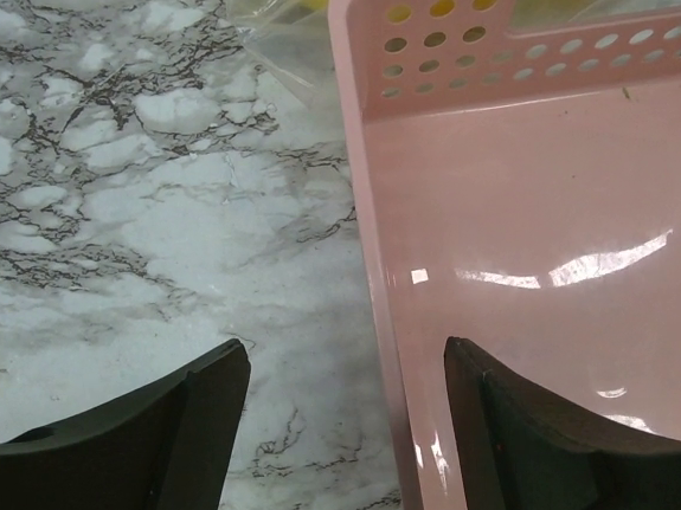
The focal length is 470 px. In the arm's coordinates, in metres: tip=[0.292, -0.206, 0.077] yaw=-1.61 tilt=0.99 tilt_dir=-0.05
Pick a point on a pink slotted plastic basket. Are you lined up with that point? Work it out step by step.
Pink slotted plastic basket: at (548, 174)
Where the gripper would land if lowered straight down: (348, 347)
Gap right in the image ≈ 0.096 m
Gap up in the image ≈ 0.082 m
Image right, in the arm's axes = (cos(yaw), sin(yaw)) = (cos(-1.61), sin(-1.61)) = (-0.039, -0.999)
Image up, in the arm's axes = (-sin(yaw), cos(yaw)) = (0.999, -0.039)
Move = gap right * image right + gap up * image up = 0.096 * (-0.039, -0.999) + 0.082 * (0.999, -0.039) = (0.078, -0.099) m
New position = tip + move = (0.292, -0.206) + (0.078, -0.099) = (0.370, -0.305) m
Distance to move = sqrt(0.078^2 + (-0.099)^2) = 0.126 m
Lined up (within 0.02 m)? 0.126 >= 0.02, so no
